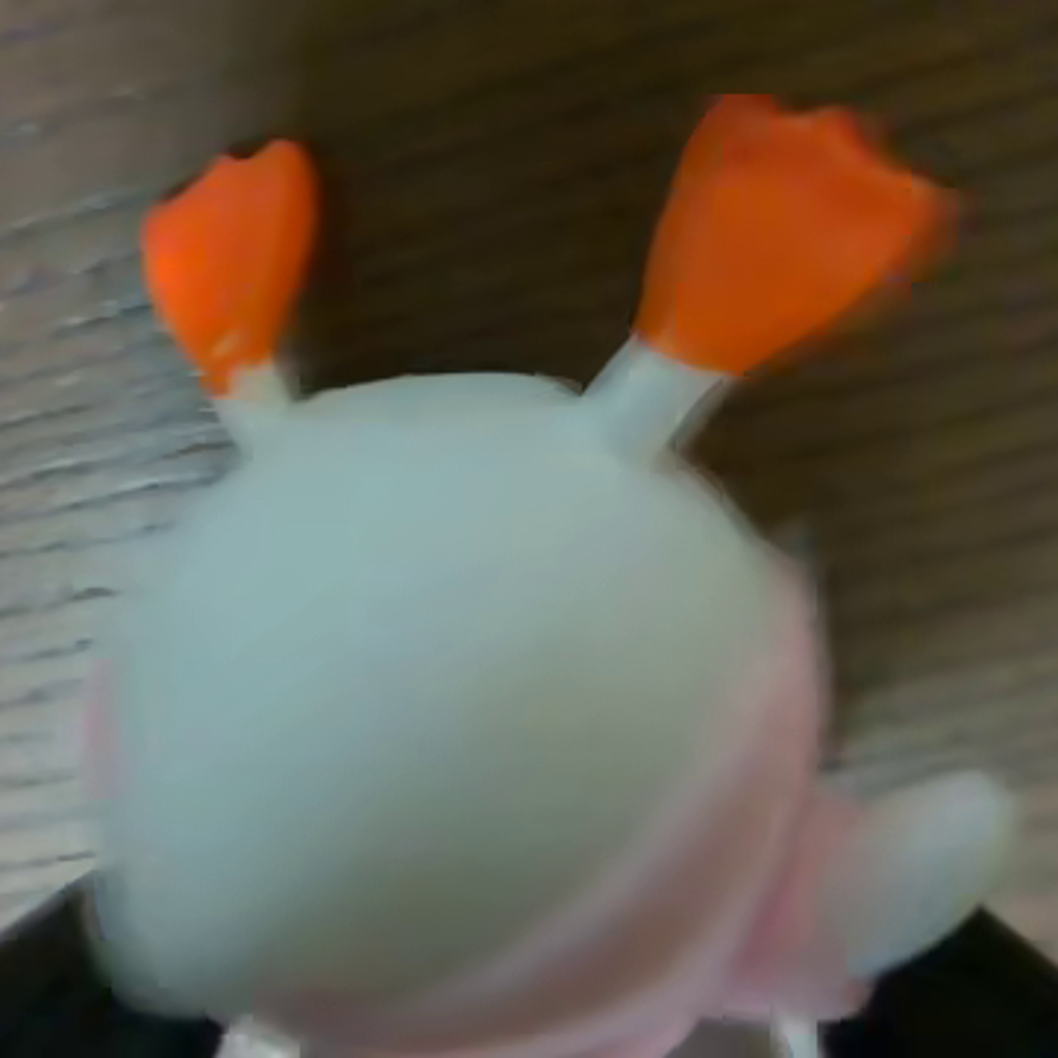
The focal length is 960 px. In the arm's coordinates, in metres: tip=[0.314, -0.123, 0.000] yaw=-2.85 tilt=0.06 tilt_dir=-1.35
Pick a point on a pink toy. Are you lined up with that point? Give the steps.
Pink toy: at (486, 839)
Spot straight below the gripper: (524, 791)
Offset right in the picture ≈ -0.002 m
Offset up in the picture ≈ 0.020 m (measured in the arm's xy plane; from this camera angle, the point appears below the landing spot)
Picture right, in the arm's axes = (cos(yaw), sin(yaw)) = (cos(-2.85), sin(-2.85)) = (-0.958, -0.287)
Picture up, in the arm's axes = (-sin(yaw), cos(yaw)) = (0.287, -0.958)
Move = offset right · picture right + offset up · picture up = -0.002 · (-0.958, -0.287) + 0.020 · (0.287, -0.958) = (0.008, -0.019) m
New position = tip + move = (0.314, -0.123) + (0.008, -0.019) = (0.322, -0.142) m
Distance to move = √(0.008² + (-0.019)²) = 0.021 m
Lined up (within 0.02 m)? 0.021 ≥ 0.02, so no
